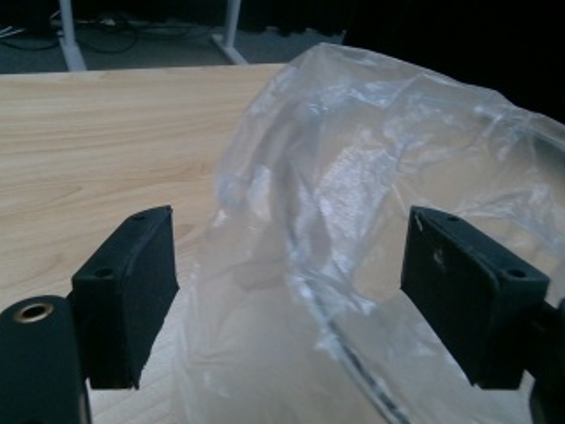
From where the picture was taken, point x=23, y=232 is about 24.5 cm away.
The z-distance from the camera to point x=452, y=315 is 8.3 cm.
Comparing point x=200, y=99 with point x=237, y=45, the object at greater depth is point x=237, y=45.
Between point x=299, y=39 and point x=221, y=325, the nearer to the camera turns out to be point x=221, y=325.
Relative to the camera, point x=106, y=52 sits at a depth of 165.5 cm.
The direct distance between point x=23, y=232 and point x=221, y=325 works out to 14.9 cm.
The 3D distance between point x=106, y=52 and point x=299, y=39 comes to 114.3 cm.
